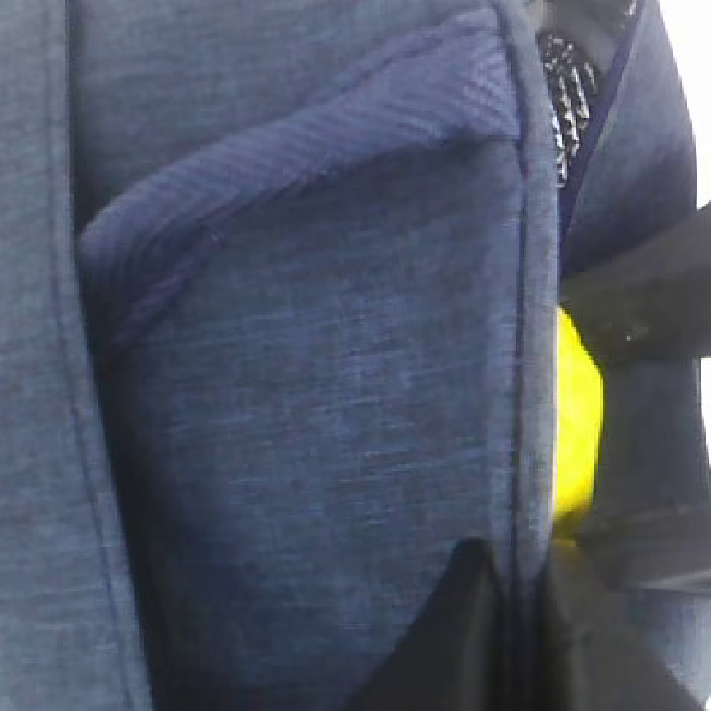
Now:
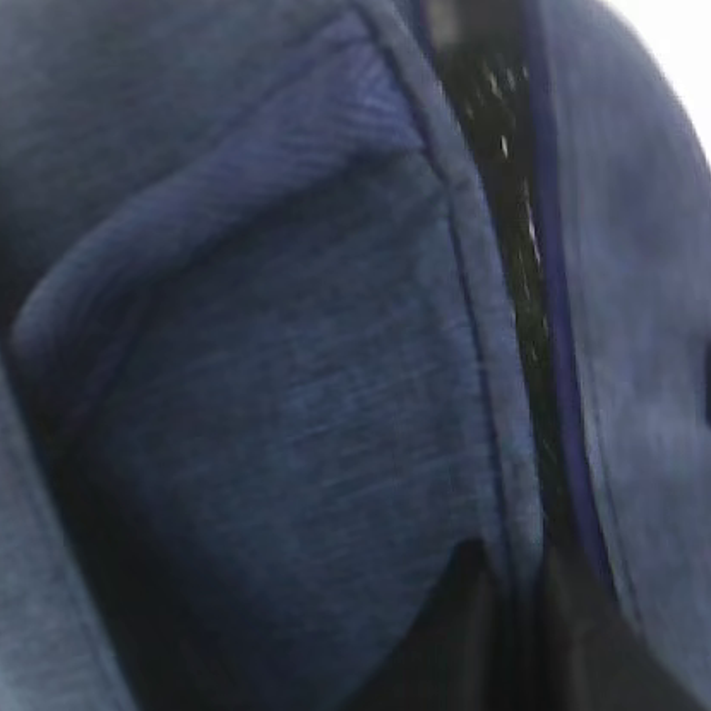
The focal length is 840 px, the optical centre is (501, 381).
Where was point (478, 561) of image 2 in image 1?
on the gripper
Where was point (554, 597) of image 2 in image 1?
on the gripper
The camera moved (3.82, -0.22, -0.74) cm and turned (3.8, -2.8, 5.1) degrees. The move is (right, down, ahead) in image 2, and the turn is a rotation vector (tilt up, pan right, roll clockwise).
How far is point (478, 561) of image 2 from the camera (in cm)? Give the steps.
Match in image 1: it moves with the camera, so can't triangulate
Depth ≈ 11.1 cm
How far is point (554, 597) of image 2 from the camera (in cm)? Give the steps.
Match in image 1: it moves with the camera, so can't triangulate
Depth ≈ 9.8 cm
